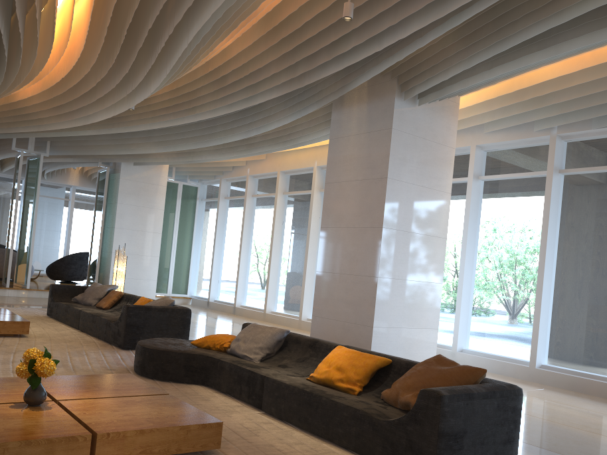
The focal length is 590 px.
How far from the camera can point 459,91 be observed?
7.17m

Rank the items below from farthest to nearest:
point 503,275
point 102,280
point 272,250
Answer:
point 102,280 > point 272,250 > point 503,275

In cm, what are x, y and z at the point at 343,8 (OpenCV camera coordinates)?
(36, -194, 536)

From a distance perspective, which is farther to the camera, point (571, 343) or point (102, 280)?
point (102, 280)

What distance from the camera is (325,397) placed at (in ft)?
13.9

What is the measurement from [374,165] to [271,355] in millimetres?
2976

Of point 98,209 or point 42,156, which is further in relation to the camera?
point 98,209

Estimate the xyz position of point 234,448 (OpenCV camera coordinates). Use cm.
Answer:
(-46, 146, 384)

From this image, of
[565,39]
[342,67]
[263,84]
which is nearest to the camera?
[565,39]

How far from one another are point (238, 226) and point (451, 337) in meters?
7.43

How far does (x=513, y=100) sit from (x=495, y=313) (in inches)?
124

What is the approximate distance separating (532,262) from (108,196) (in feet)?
36.5

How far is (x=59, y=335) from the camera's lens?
8.24 m

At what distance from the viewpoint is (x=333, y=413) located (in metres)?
4.14

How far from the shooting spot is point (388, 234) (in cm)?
739

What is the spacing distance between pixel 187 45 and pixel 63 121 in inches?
240

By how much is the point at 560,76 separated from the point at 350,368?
5038 millimetres

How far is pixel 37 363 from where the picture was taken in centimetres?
361

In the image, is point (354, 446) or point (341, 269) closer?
point (354, 446)

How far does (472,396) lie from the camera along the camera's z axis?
359cm

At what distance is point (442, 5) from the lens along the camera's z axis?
5.10 meters

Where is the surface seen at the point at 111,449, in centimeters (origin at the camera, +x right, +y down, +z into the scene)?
(-107, 124, 327)

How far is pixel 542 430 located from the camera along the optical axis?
517 centimetres
